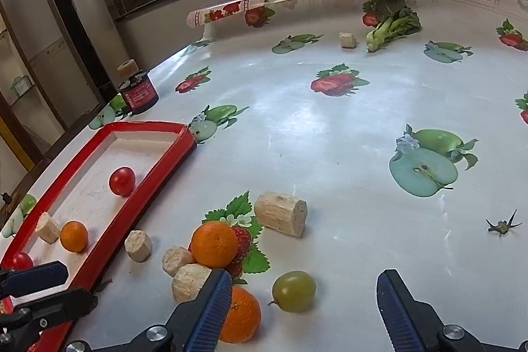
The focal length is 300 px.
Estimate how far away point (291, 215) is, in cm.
20.3
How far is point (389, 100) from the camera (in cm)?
31.3
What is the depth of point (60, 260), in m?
0.253
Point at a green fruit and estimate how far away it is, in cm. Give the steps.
Pixel: (294, 290)
Edge pixels: (271, 289), (315, 293)
Size in pixels = √((315 - 271)² + (293 - 289)²) = 44 px
Real size ≈ 2.7 cm
Depth = focal length · real size / size in pixels = 300 · 2.7 / 44 = 18.4 cm
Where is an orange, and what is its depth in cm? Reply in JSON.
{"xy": [242, 315], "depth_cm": 16.1}
